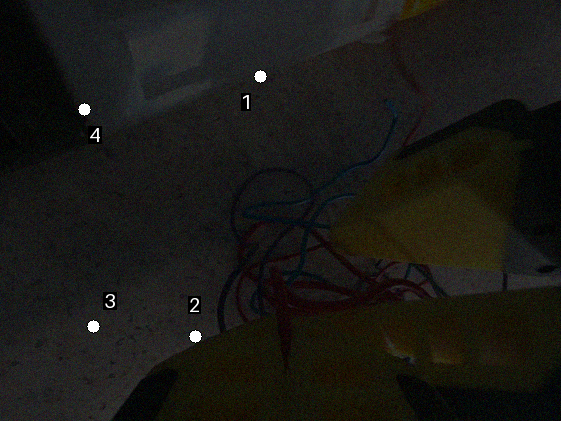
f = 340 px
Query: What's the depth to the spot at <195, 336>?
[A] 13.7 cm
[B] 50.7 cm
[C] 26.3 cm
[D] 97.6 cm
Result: [A] 13.7 cm
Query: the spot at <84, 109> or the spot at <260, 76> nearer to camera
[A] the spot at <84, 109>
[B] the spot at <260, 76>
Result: [A] the spot at <84, 109>
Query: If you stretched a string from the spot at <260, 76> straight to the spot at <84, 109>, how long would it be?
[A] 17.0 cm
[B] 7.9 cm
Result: [B] 7.9 cm
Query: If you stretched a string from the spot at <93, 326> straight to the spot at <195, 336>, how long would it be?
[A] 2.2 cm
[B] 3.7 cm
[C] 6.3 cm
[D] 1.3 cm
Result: [B] 3.7 cm
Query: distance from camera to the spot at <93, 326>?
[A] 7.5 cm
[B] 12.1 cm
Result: [B] 12.1 cm
